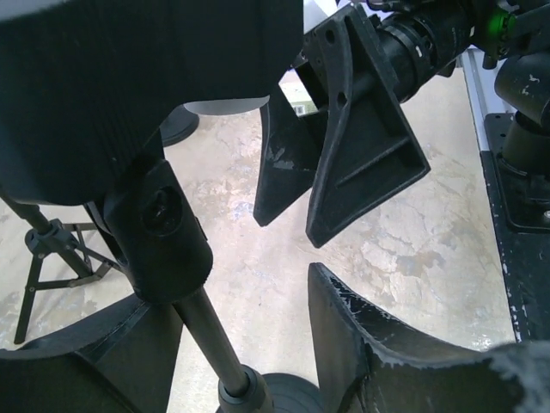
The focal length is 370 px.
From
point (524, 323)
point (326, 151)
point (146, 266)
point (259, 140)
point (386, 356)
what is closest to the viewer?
point (386, 356)

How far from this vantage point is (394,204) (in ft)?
1.41

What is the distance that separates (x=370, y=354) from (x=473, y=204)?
40.1cm

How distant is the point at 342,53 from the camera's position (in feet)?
0.62

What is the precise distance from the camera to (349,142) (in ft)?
0.68

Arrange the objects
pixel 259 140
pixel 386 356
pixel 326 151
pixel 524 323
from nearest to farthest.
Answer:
pixel 386 356
pixel 326 151
pixel 524 323
pixel 259 140

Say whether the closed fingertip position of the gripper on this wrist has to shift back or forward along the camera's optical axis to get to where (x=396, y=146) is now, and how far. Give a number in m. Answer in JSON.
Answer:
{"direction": "forward", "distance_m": 0.060}

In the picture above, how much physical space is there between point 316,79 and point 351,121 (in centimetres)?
8.1

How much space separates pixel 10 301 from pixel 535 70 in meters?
0.59

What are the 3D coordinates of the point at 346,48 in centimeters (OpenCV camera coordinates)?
(3.6, -8.0, 18.8)

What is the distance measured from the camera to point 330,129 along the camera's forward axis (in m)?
0.20

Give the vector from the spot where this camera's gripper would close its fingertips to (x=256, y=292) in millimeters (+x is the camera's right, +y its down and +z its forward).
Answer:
(-8, 62, 228)

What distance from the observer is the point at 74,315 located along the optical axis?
387 millimetres

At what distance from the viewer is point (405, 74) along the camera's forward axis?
25.1cm

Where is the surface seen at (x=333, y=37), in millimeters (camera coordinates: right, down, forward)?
(31, -90, 197)

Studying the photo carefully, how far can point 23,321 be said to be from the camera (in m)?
0.36

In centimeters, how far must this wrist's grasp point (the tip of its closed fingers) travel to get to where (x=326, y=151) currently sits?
8.9

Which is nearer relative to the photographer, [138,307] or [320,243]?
[138,307]

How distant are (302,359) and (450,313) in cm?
14.0

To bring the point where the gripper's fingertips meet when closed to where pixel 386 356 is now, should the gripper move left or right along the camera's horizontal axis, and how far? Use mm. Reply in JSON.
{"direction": "right", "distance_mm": 30}

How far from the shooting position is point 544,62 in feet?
1.08

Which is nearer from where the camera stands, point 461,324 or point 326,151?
point 326,151

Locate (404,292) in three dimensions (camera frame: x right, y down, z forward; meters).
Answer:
(0.123, 0.083, 0.353)

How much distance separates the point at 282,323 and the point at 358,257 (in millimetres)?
107

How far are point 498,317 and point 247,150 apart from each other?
367 millimetres

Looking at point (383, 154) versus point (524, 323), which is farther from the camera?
point (524, 323)

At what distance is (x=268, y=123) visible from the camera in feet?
0.94
